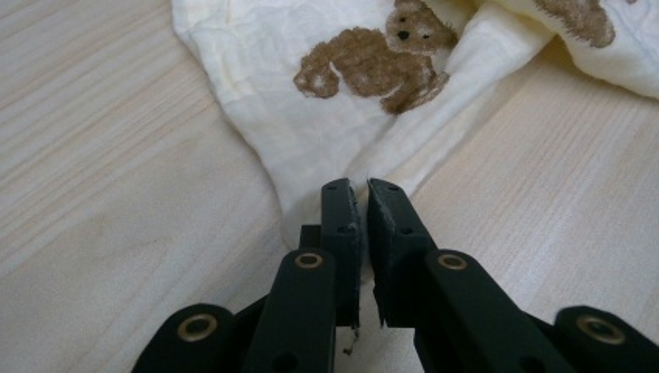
the surface at (36,163) depth	11.8 cm.
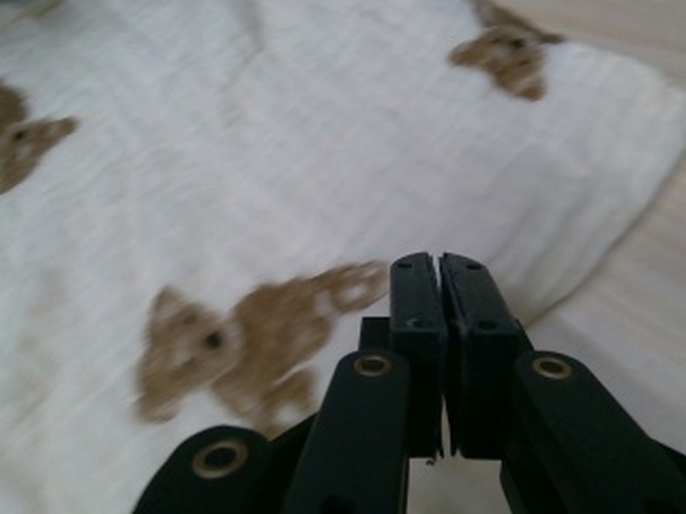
the surface at (281,48) depth	19.4 cm.
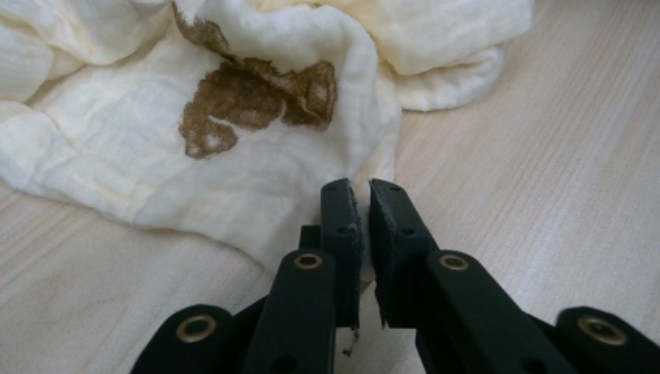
the surface at (351,296) depth	7.4 cm.
